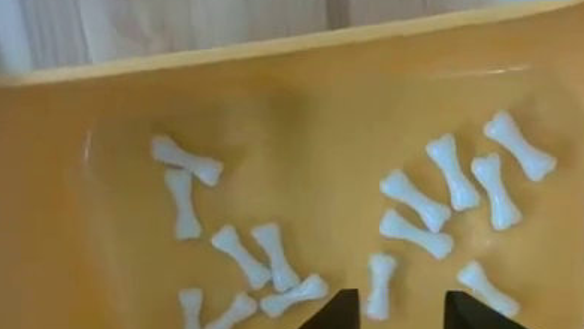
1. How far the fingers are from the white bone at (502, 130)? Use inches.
2.9 in
